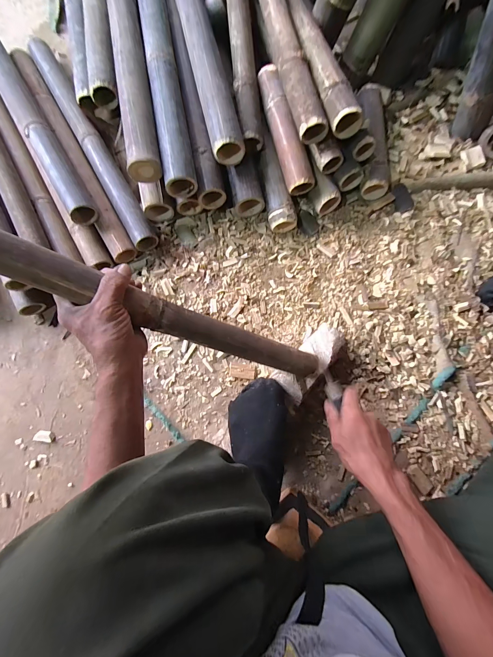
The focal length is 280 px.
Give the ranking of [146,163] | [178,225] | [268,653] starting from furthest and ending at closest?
[178,225]
[146,163]
[268,653]

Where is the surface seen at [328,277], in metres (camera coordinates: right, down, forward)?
(0.183, -0.113, 0.626)

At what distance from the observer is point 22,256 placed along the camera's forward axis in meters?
0.298

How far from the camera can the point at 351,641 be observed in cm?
26.7

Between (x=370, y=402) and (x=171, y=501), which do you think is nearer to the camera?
(x=171, y=501)

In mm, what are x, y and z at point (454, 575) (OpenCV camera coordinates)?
(229, 272, 310)

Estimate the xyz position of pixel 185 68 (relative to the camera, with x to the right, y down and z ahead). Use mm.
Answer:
(-135, -580, 626)

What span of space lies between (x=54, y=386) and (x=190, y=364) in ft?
1.002

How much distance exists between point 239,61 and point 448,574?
900mm

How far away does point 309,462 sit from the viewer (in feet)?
1.863

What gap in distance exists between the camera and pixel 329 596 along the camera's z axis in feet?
0.997

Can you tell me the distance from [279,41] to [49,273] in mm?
629

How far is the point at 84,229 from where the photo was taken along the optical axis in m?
0.626

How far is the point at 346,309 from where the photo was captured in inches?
24.08

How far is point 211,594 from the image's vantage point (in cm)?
13.5

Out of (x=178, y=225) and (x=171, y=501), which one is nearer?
(x=171, y=501)

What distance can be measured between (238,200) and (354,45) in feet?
1.416

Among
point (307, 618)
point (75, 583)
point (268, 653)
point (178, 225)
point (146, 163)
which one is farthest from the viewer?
point (178, 225)

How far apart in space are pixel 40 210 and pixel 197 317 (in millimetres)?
524

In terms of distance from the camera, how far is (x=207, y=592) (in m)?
0.134

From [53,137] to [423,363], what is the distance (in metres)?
0.949

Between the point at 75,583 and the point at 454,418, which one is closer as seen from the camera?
the point at 75,583

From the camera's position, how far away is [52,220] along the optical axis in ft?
2.103
